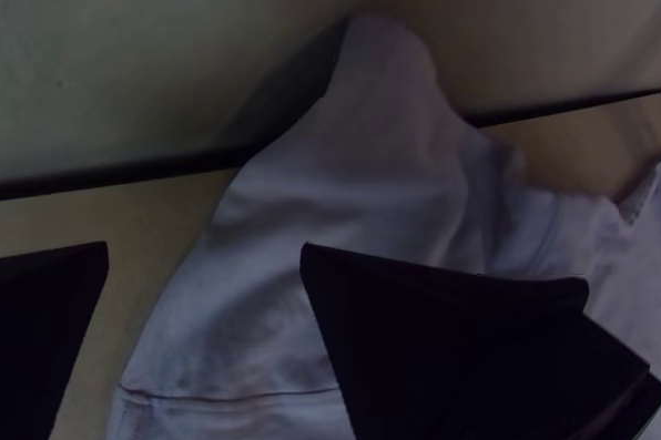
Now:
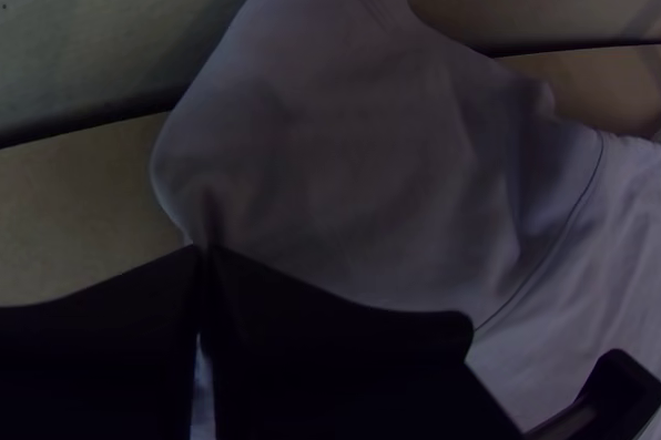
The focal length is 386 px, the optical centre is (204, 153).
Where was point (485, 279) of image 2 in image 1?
hidden
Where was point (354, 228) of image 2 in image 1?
hidden
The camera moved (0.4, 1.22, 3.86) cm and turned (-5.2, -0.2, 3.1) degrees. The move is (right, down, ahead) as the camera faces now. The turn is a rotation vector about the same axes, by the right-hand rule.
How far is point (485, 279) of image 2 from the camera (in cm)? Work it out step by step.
Match in image 1: hidden, so can't triangulate
Depth ≈ 12.8 cm
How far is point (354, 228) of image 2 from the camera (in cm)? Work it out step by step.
Match in image 1: hidden, so can't triangulate
Depth ≈ 13.1 cm
